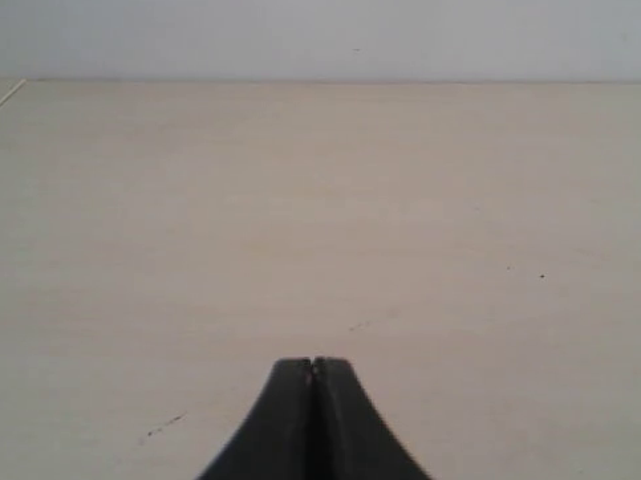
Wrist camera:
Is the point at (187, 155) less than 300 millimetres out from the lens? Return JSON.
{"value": false}
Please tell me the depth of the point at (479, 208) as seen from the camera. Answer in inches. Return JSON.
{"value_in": 19.0}
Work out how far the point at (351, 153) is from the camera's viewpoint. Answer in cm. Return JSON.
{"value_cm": 55.8}
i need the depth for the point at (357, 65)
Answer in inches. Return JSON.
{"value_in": 26.5}
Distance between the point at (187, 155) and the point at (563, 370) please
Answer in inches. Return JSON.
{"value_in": 13.8}
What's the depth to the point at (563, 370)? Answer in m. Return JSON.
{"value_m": 0.355}
